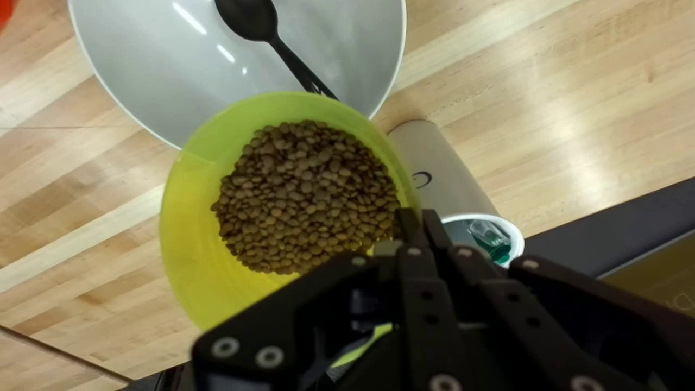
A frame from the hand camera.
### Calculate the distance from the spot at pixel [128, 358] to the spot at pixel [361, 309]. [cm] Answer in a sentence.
Measured point to point, the spot at pixel [128, 358] and the spot at pixel [361, 309] are 61.4 centimetres apart.

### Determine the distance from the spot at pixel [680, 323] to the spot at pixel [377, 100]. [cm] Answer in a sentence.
Going straight from the spot at pixel [680, 323] to the spot at pixel [377, 100] covers 19.2 centimetres.

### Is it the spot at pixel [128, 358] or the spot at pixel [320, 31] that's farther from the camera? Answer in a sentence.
Ranking the spot at pixel [128, 358] and the spot at pixel [320, 31] by depth, the farther comes out as the spot at pixel [128, 358].

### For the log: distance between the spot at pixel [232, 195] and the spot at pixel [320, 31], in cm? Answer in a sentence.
distance from the spot at pixel [232, 195] to the spot at pixel [320, 31] is roughly 14.1 centimetres

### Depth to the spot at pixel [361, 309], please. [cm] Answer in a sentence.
From the lens, the spot at pixel [361, 309] is about 12.2 centimetres away.

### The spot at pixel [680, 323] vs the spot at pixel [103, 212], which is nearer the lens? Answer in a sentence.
Between the spot at pixel [680, 323] and the spot at pixel [103, 212], the one that comes first in depth is the spot at pixel [680, 323].

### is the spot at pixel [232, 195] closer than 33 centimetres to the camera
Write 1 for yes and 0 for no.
1

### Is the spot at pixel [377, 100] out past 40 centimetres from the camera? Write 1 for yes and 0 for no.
0

